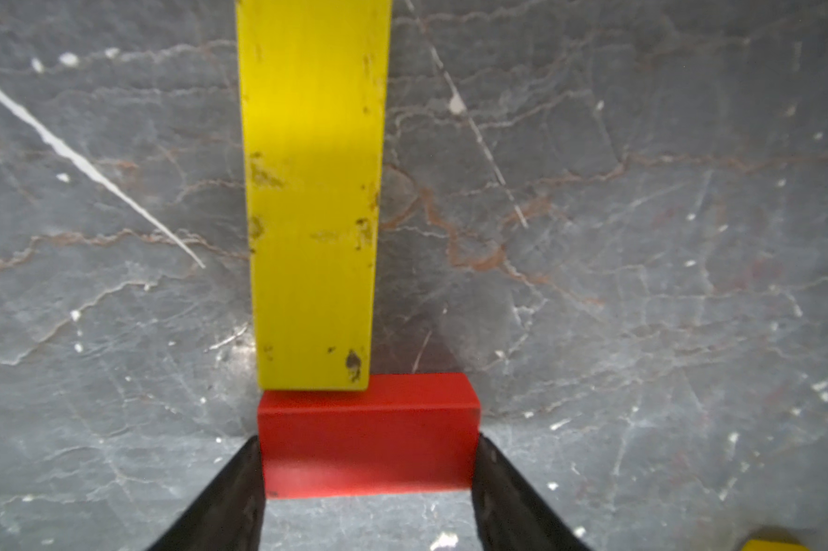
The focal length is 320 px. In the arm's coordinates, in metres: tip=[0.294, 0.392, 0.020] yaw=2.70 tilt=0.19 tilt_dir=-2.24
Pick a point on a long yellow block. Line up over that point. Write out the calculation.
Long yellow block: pixel (313, 185)
Going straight down, the gripper lands at: (378, 450)
Offset right in the image ≈ -0.014 m
Offset up in the image ≈ 0.073 m
Image right, in the arm's axes = (cos(yaw), sin(yaw)) = (cos(2.70), sin(2.70)) = (-0.904, 0.427)
Image up, in the arm's axes = (-sin(yaw), cos(yaw)) = (-0.427, -0.904)
Move = offset right × image right + offset up × image up = -0.014 × (-0.904, 0.427) + 0.073 × (-0.427, -0.904) = (-0.019, -0.072) m
Target = tip + move = (0.294, 0.392) + (-0.019, -0.072) = (0.275, 0.320) m
Length of the move = √((-0.019)² + (-0.072)²) = 0.074 m
Lined up already (within 0.02 m)? 0.074 ≥ 0.02, so no
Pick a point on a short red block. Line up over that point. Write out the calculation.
Short red block: pixel (368, 437)
Going straight down, the gripper lands at: (378, 450)
Offset right in the image ≈ -0.003 m
Offset up in the image ≈ 0.014 m
Image right, in the arm's axes = (cos(yaw), sin(yaw)) = (cos(2.70), sin(2.70)) = (-0.904, 0.427)
Image up, in the arm's axes = (-sin(yaw), cos(yaw)) = (-0.427, -0.904)
Move = offset right × image right + offset up × image up = -0.003 × (-0.904, 0.427) + 0.014 × (-0.427, -0.904) = (-0.003, -0.014) m
Target = tip + move = (0.294, 0.392) + (-0.003, -0.014) = (0.291, 0.378) m
Length of the move = √((-0.003)² + (-0.014)²) = 0.014 m
Lined up already (within 0.02 m)? 0.014 < 0.02, so yes
